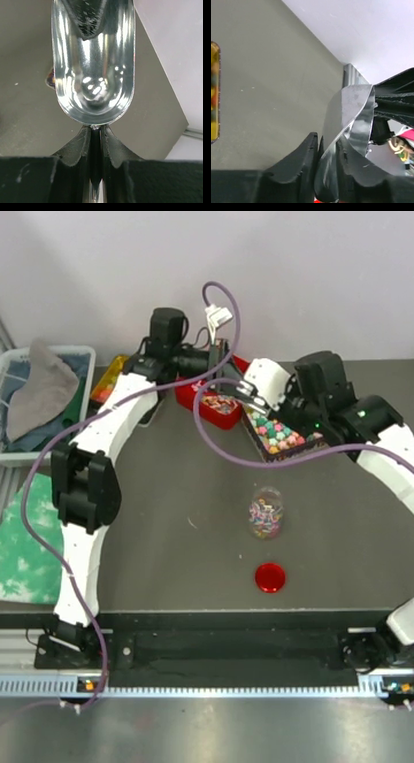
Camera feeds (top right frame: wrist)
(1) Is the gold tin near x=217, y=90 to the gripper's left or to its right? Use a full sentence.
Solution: Aligning the TCP with the gold tin near x=217, y=90 requires a shift to the left.
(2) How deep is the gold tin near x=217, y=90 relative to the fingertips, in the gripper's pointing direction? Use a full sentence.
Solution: Projected onto the approach axis, the distance from the fingertips to the gold tin near x=217, y=90 comes to 15.1 cm.
